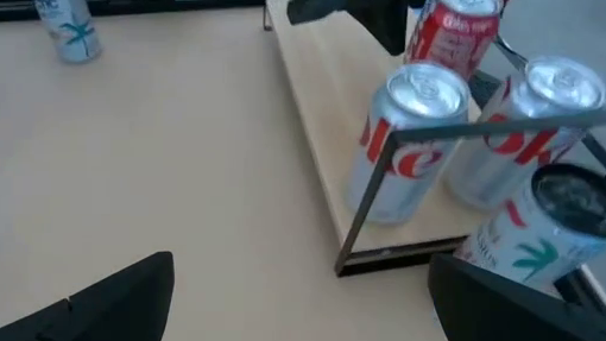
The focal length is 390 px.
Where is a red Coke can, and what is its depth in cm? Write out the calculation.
Location: (459, 21)
Endpoints: (419, 17), (493, 38)
Size in pixels = √((493 - 419)² + (38 - 17)²) = 77 px
True size ≈ 6.4 cm
Distance from the camera = focal length · true size / size in pixels = 390 · 6.4 / 77 = 32.4 cm
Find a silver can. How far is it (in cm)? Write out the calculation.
Location: (565, 218)
Endpoints: (512, 197), (578, 265)
Size in pixels = √((578 - 512)² + (265 - 197)²) = 95 px
True size ≈ 5.3 cm
Distance from the camera = focal length · true size / size in pixels = 390 · 5.3 / 95 = 21.8 cm
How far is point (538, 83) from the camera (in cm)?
25.7
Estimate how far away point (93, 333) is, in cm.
6.5
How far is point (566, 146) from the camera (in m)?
0.262
